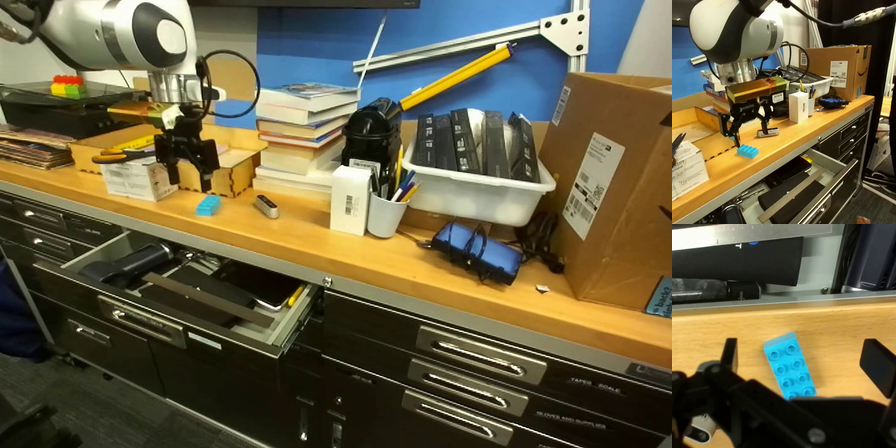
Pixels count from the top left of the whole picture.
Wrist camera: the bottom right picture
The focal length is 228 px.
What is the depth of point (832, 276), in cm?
37.0
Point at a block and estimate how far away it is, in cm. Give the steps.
Position in the image: (789, 367)
Edges: (773, 374), (805, 362)
Size in pixels = sqrt((805 - 773)^2 + (374 - 362)^2) = 34 px
True size: about 3.2 cm
Distance = focal length * true size / size in pixels = 228 * 3.2 / 34 = 21.5 cm
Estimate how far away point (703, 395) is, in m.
0.11
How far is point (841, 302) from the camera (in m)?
0.24
